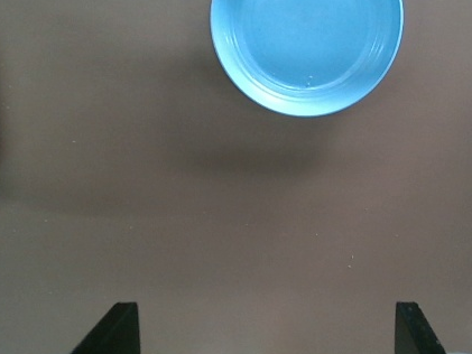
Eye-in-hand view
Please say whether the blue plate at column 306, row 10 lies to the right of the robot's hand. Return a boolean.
true
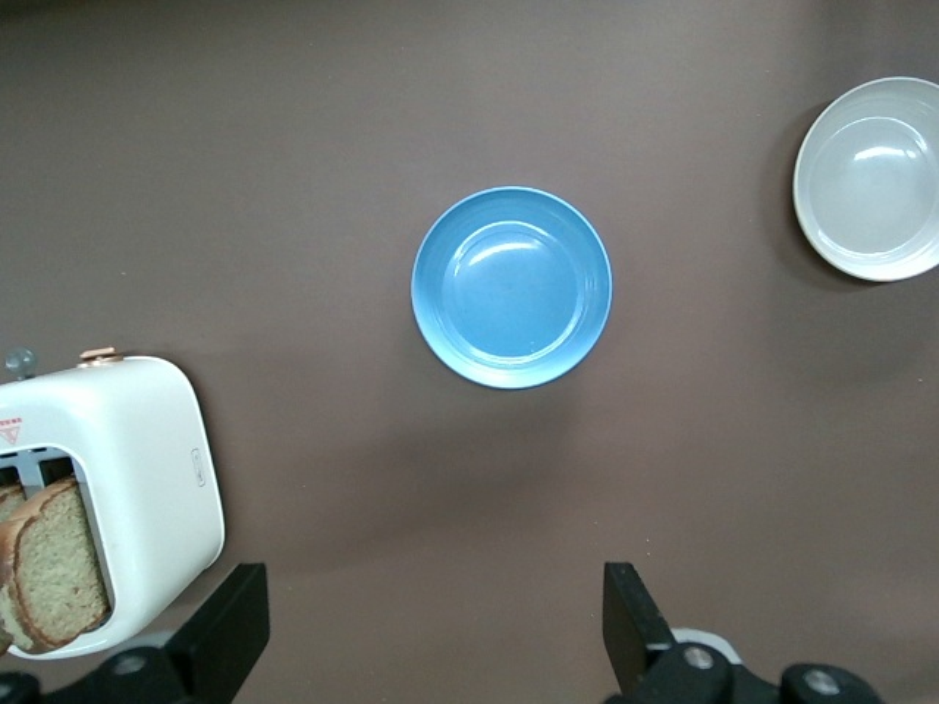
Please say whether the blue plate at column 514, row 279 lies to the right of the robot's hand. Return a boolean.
true
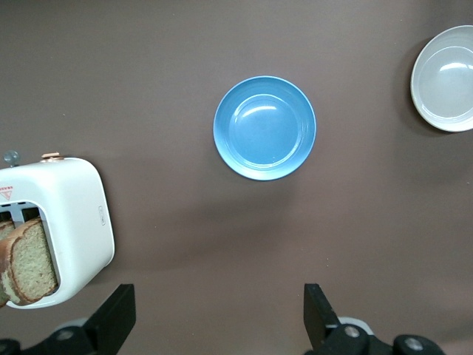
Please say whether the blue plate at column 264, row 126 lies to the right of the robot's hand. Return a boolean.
true
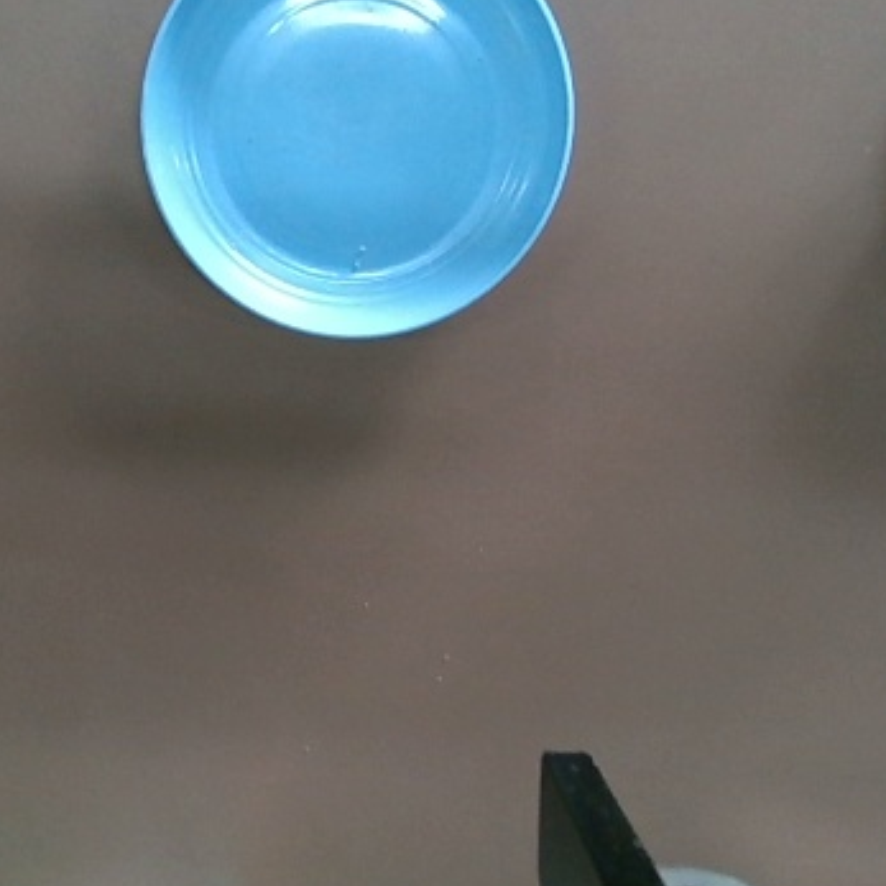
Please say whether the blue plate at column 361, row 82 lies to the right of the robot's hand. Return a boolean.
true
